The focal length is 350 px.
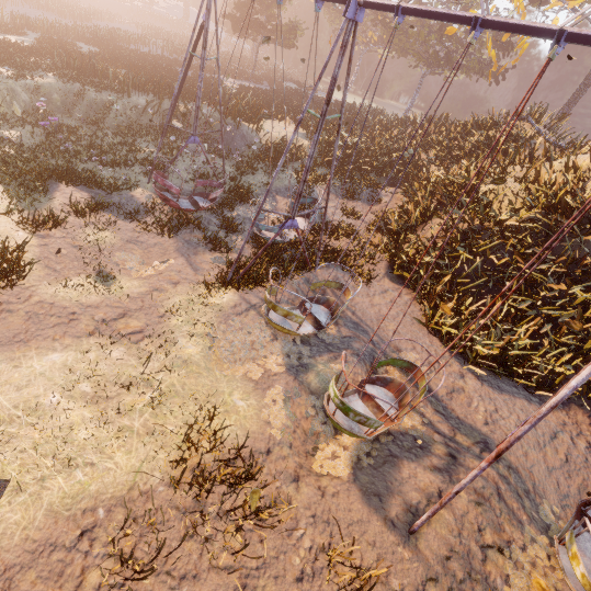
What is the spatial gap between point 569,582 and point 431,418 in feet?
9.55

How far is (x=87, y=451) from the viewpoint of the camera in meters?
4.85

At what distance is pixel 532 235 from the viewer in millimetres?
10039

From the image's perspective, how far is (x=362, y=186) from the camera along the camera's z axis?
55.8 feet

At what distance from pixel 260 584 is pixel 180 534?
1130 mm

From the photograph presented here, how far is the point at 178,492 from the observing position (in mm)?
4808

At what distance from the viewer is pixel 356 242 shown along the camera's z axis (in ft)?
40.9

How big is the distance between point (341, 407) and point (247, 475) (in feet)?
5.62

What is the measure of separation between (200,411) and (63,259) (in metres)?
5.25

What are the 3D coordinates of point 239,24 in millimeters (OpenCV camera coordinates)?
(-5031, -24098, 29869)

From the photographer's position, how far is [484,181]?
516 inches

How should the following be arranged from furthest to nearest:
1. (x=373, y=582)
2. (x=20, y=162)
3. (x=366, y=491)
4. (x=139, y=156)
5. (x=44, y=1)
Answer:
(x=44, y=1) → (x=139, y=156) → (x=20, y=162) → (x=366, y=491) → (x=373, y=582)

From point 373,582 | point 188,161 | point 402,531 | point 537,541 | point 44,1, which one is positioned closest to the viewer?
point 373,582

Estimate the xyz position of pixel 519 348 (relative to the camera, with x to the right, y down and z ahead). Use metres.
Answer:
(5.69, 1.32, 9.40)

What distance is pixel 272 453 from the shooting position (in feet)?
18.6

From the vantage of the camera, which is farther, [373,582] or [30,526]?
[373,582]

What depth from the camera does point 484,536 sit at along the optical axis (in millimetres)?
5807

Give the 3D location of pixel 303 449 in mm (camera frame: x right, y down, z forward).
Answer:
(112, 2712, 6387)

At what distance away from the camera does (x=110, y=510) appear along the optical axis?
174 inches

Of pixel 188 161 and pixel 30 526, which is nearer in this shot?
pixel 30 526

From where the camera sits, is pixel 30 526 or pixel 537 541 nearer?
pixel 30 526

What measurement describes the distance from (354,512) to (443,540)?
1.33 m

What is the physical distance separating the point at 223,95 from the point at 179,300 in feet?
57.0
